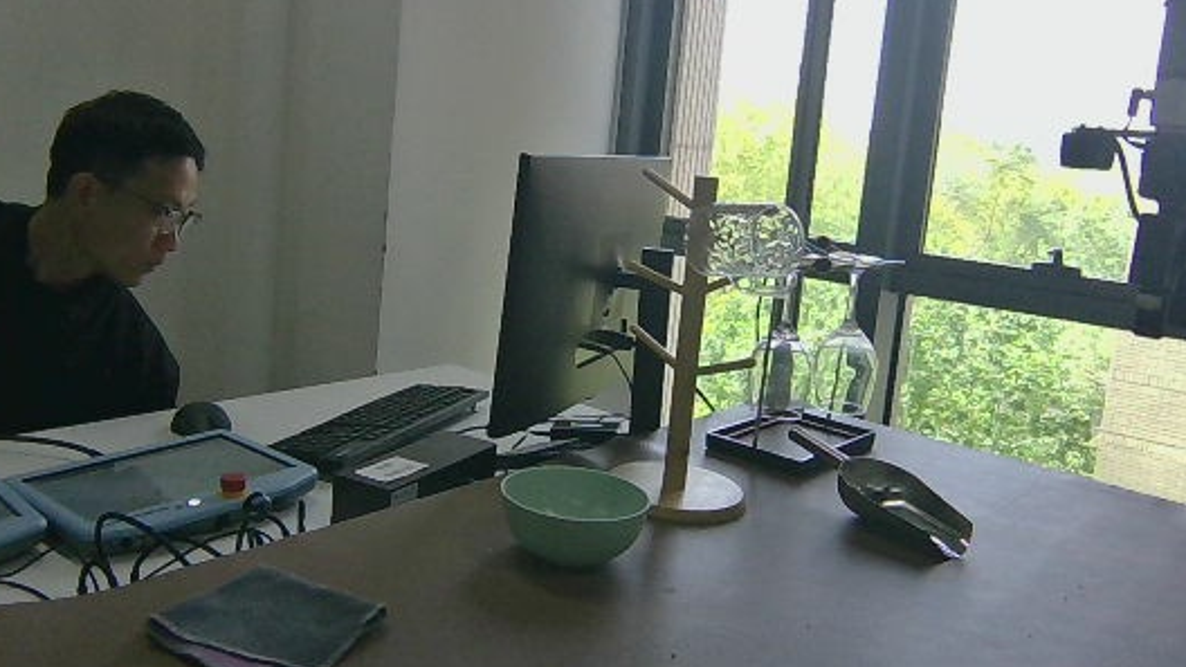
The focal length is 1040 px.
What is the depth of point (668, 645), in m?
0.773
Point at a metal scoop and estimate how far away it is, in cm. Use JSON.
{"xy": [877, 490], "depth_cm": 108.1}
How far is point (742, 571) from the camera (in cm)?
91.8
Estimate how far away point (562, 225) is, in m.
1.194
